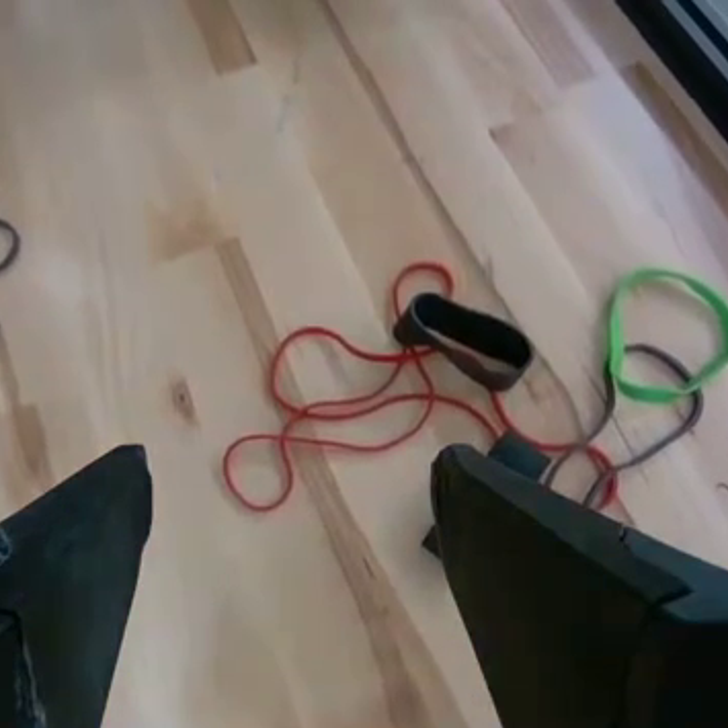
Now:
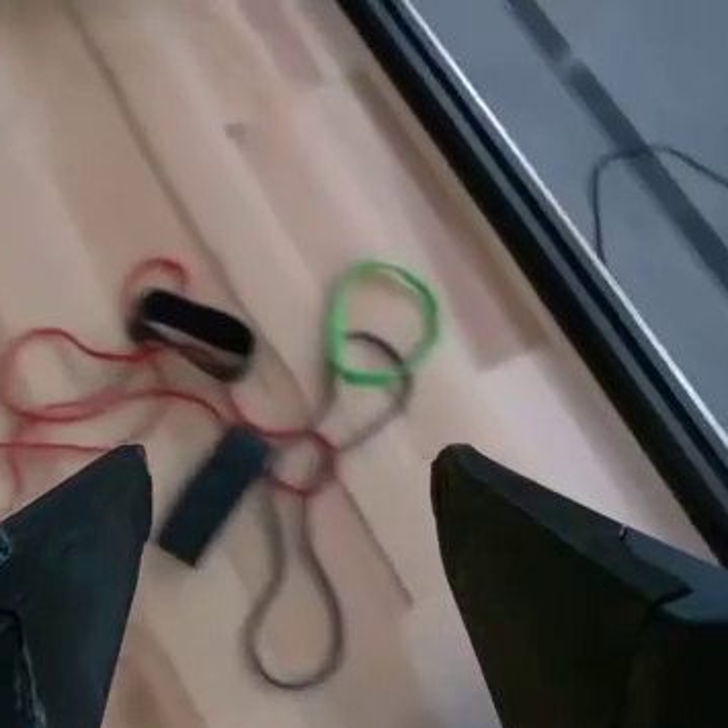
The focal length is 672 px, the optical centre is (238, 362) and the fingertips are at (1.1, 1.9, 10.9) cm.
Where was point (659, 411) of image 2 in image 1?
out of view
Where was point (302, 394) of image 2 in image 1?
[574, 407]
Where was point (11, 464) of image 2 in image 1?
[281, 457]
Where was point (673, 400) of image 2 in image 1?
out of view
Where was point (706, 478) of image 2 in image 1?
out of view
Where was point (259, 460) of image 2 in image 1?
[537, 471]
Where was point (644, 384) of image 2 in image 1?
out of view
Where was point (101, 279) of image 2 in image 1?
[367, 282]
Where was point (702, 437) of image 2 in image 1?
out of view
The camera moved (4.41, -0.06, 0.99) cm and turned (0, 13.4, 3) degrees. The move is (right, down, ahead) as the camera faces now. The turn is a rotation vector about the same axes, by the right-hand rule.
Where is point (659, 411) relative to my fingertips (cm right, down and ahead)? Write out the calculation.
Match in image 1: out of view, so can't triangulate
Depth ≈ 27.9 cm
Right of the camera ≈ 17.7 cm
Down from the camera ≈ 2.1 cm
From the fingertips = (right, down, depth) − fingertips = (17.7, 2.1, 27.9) − (1.1, 1.9, 10.9) = (16.6, 0.2, 17.0) cm
Between the fingers? no
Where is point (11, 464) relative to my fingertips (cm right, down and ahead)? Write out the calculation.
Match in image 1: (281, 457)
Lens distortion: small
With the camera's turn undone = (281, 457) rotated by (0, -13.4, -3) degrees = (128, 460)
Disparity in x = 128 − 11 = 117 px
Pixels from centre = 128 − 238 = -110 px
Depth = (focal length × move right − pixels from centre × move ahead) / disparity = (672 × 4.41 − (-110) × 0.99) / 117 = (2963.52 − (-108.9)) / 117 = 3072.42 / 117 = 26.3 cm
Right of the camera = (x − centre x) × depth / focal length = (11 − 238) × 26.3 / 672 = -8.9 cm
Down from the camera = (y − centre y) × depth / focal length = (464 − 362) × 26.3 / 672 = 4.0 cm
From the fingertips = (right, down, depth) − fingertips = (-8.9, 4.0, 26.3) − (1.1, 1.9, 10.9) = (-10.0, 2.1, 15.4) cm
Between the fingers? no
